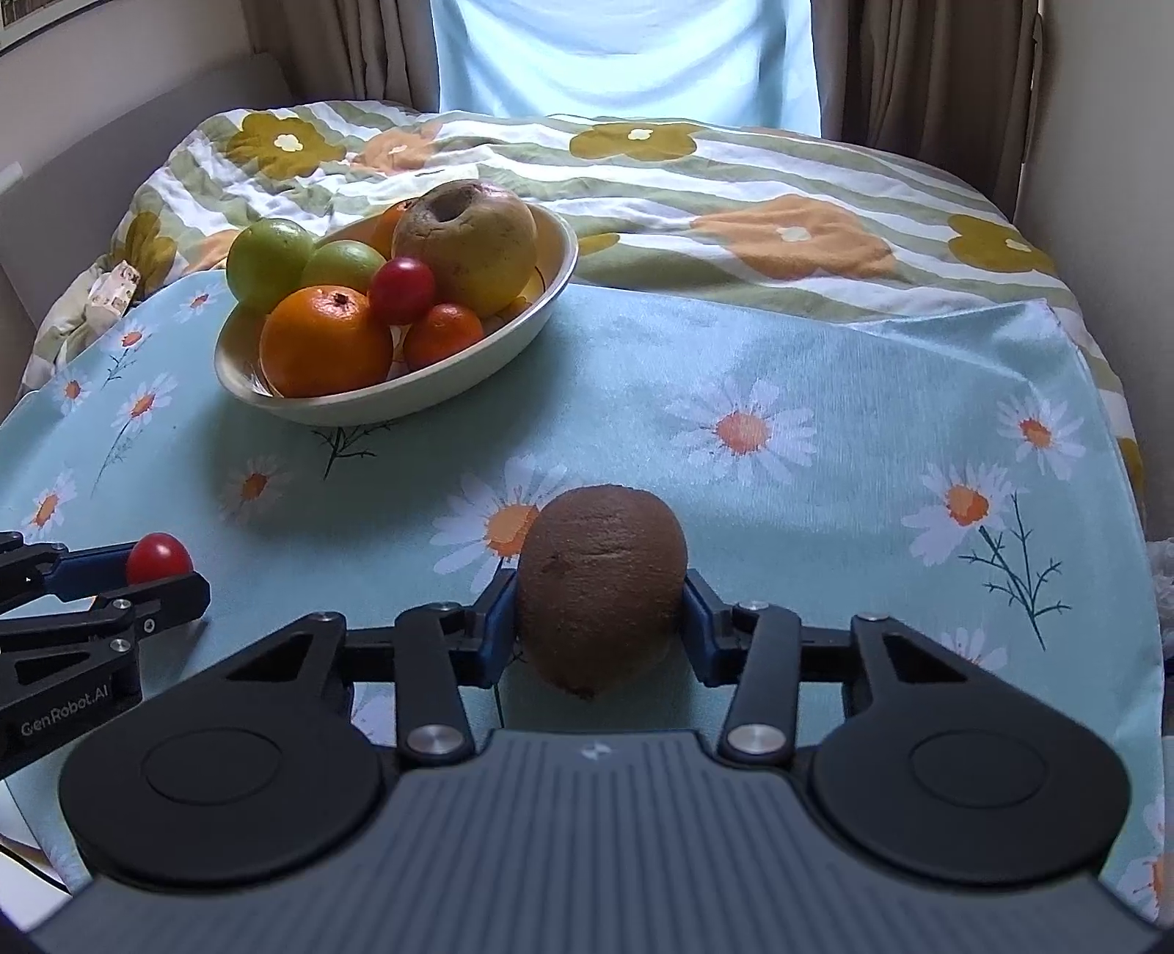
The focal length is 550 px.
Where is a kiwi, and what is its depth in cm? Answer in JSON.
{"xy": [602, 587], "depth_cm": 11.9}
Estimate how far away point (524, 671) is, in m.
0.155
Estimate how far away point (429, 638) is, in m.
0.085
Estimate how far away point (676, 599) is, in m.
0.124
